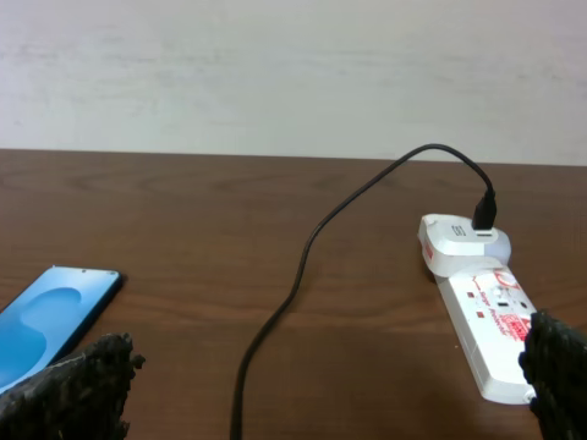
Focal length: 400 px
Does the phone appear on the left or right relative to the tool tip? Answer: Left
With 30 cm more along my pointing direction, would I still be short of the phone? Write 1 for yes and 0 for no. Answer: 0
